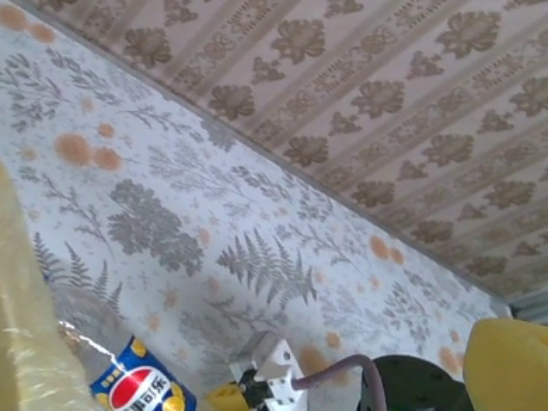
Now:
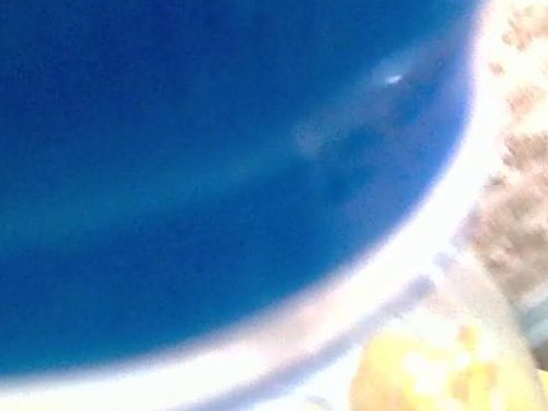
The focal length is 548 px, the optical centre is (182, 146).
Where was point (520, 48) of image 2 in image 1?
out of view
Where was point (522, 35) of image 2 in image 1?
out of view
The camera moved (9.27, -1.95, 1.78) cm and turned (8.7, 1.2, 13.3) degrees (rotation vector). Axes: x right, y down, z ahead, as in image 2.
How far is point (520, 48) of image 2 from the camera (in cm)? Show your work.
Same point in image 1: out of view, so can't triangulate
Depth: about 62.3 cm
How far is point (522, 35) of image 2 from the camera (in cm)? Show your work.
Same point in image 1: out of view, so can't triangulate
Depth: about 61.3 cm
